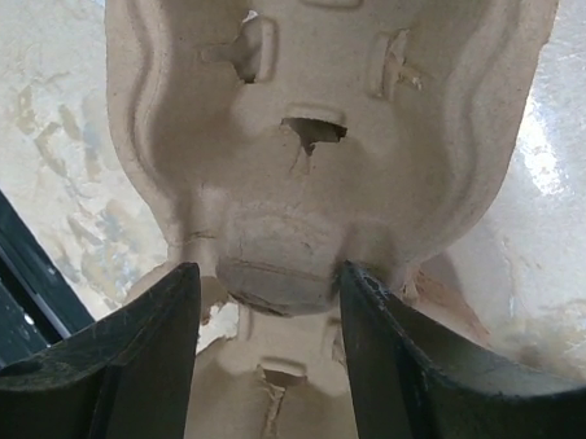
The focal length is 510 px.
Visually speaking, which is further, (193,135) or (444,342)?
(193,135)

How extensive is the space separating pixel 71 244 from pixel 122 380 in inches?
9.49

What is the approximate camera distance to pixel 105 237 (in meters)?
0.284

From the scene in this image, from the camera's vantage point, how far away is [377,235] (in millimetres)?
149

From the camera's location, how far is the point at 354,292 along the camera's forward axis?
12.4cm

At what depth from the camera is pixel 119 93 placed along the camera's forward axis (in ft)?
0.446

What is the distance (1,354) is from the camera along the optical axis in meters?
0.335

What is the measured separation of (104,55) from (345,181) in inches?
5.93

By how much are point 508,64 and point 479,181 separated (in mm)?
30

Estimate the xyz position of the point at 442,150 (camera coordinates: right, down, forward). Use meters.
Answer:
(0.039, -0.018, 0.134)

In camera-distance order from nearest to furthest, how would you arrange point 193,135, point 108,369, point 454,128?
1. point 108,369
2. point 454,128
3. point 193,135

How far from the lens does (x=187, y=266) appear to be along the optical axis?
0.138 m

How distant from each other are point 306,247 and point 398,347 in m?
0.068

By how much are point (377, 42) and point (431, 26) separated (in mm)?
21

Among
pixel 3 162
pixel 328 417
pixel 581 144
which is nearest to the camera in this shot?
pixel 328 417

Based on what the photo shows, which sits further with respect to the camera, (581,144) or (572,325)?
(572,325)

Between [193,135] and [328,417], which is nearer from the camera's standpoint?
[193,135]

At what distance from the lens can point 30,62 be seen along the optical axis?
9.76 inches

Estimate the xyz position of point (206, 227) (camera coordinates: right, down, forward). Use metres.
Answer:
(-0.026, 0.002, 0.155)

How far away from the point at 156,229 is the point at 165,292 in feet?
0.546

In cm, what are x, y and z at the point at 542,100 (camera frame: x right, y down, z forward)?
(10.3, -4.9, 21.2)

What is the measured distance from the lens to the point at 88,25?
0.769 feet

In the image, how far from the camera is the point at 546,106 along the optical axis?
0.697ft
